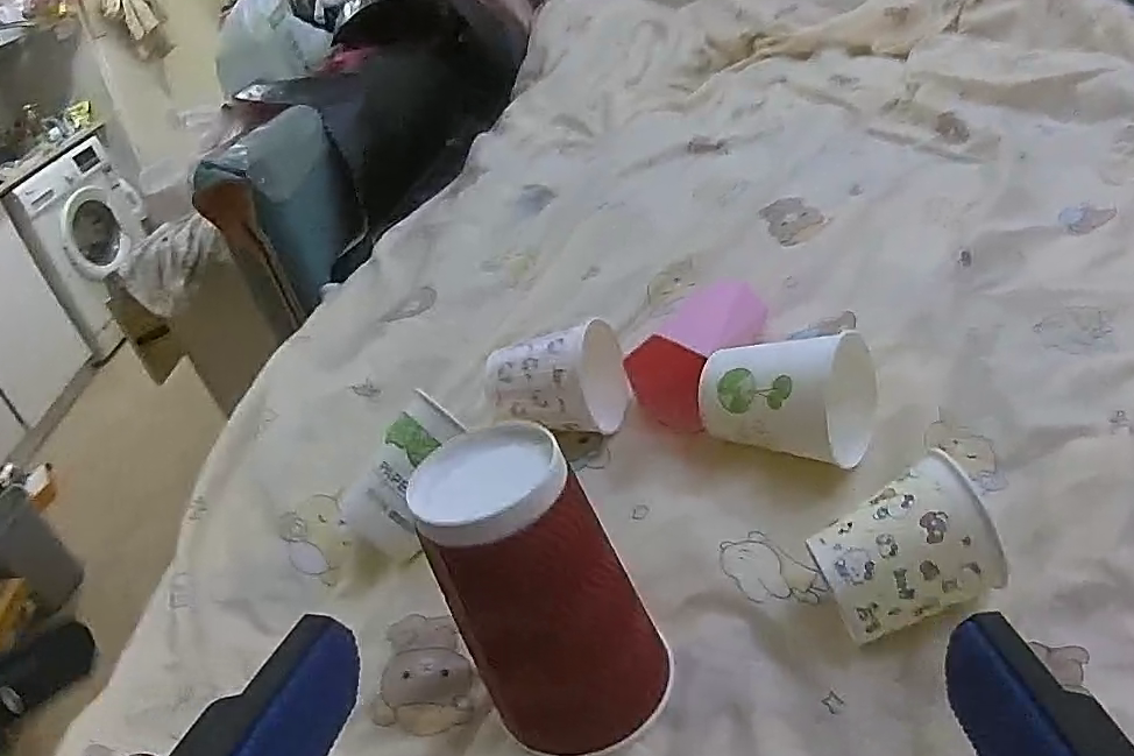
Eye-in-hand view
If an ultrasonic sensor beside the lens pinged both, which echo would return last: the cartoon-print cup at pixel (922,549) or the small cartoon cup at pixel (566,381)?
the small cartoon cup

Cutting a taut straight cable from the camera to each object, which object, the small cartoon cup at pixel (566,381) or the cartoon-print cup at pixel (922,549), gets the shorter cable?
the cartoon-print cup

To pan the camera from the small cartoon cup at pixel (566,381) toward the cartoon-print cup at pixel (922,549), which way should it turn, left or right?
right

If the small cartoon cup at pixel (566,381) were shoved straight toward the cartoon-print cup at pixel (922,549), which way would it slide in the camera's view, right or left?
right

